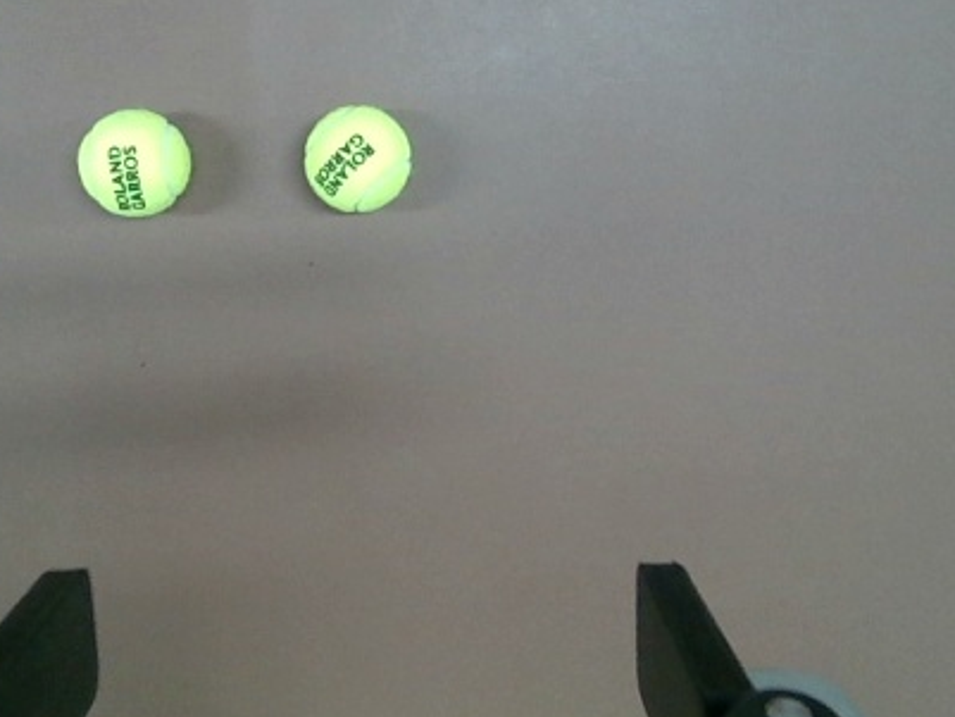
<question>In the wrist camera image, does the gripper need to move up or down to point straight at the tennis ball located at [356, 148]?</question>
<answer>Up</answer>
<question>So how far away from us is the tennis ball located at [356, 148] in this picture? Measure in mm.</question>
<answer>About 565mm</answer>
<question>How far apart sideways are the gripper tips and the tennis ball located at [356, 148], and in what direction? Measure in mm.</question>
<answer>Left 29mm</answer>
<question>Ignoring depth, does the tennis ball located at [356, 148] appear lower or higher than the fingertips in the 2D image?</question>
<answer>Higher</answer>
